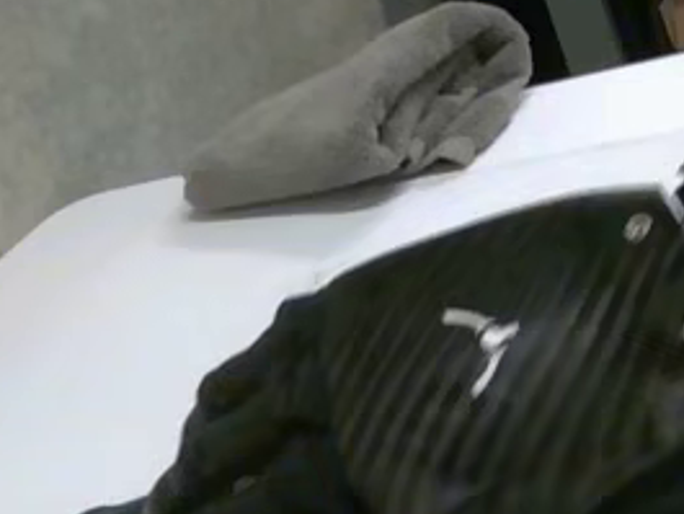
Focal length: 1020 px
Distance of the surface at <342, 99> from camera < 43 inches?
Yes
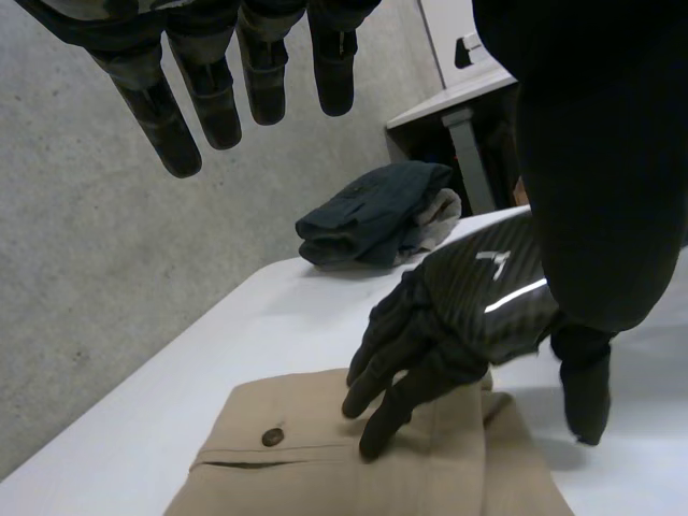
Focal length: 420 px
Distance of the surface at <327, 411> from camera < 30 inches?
Yes
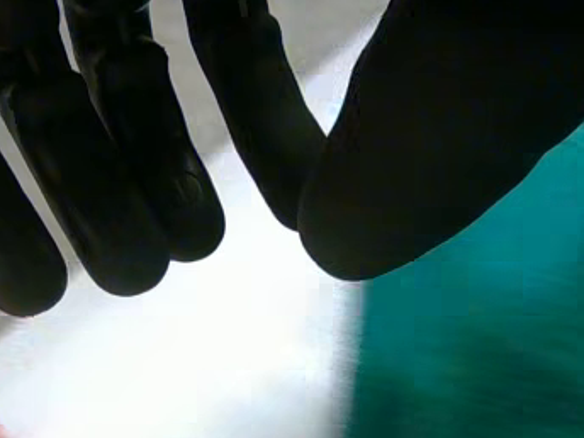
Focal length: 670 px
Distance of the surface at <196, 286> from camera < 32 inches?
Yes
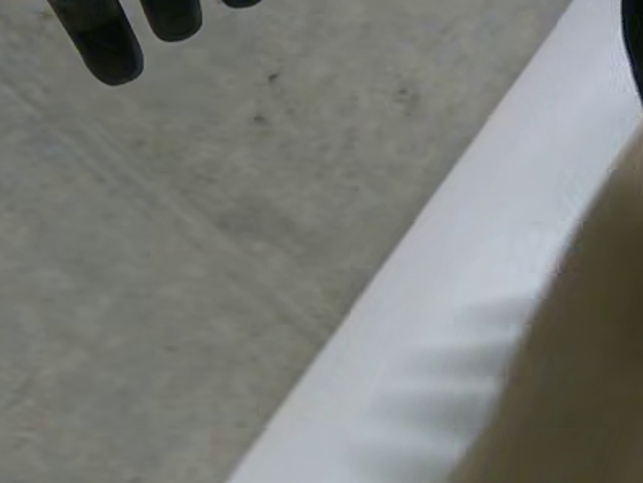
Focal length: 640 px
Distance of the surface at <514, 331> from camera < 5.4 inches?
No
